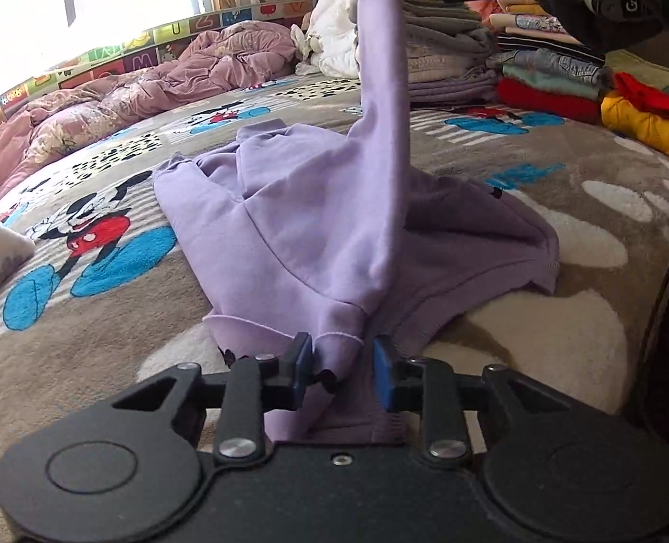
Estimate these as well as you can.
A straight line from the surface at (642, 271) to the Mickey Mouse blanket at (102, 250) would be 47cm long.
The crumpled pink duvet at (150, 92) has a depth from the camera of 116cm.
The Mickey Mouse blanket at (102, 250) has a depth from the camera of 30cm.
